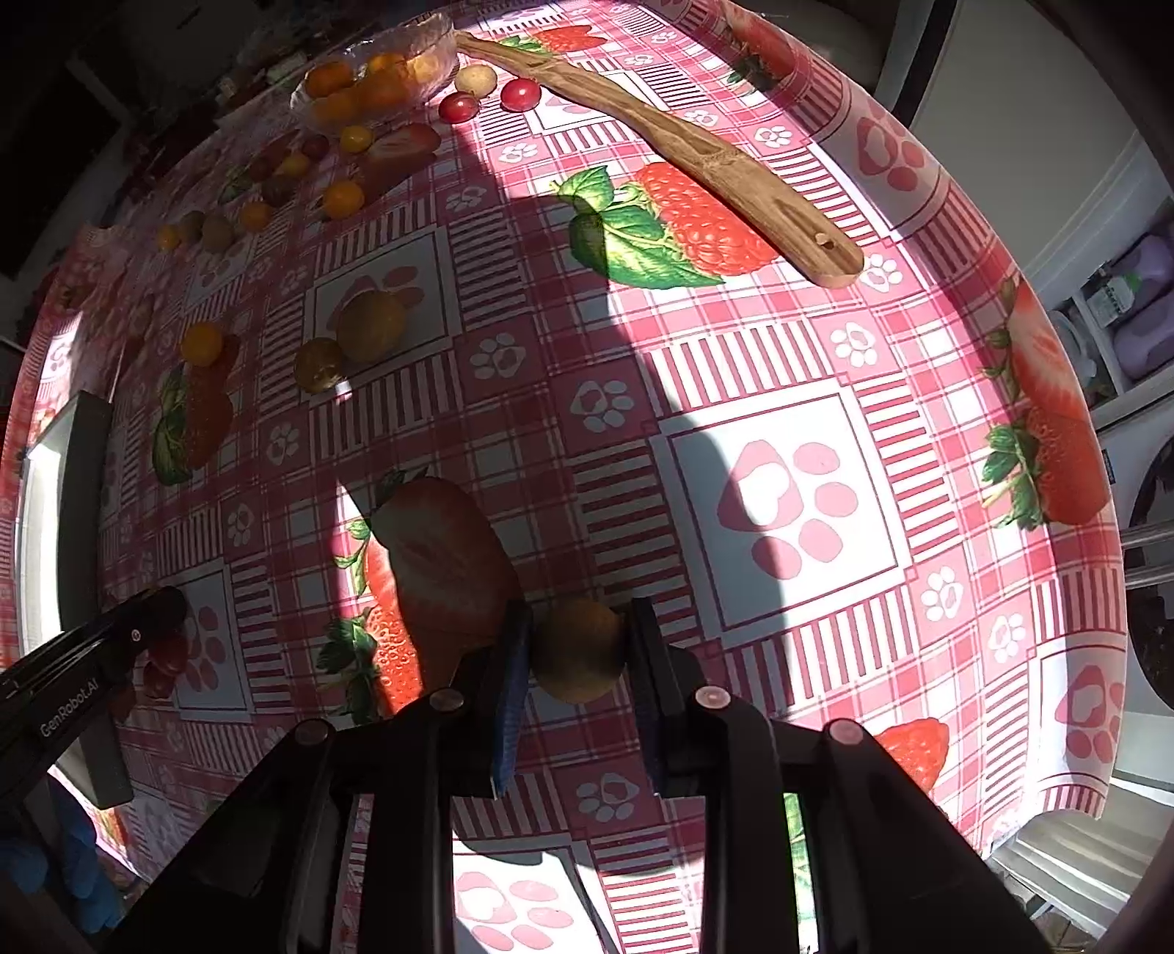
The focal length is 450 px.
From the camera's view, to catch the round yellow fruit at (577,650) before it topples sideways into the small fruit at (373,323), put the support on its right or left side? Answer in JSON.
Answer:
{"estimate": "left"}
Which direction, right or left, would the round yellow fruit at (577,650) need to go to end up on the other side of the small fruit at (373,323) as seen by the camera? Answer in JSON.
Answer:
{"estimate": "left"}
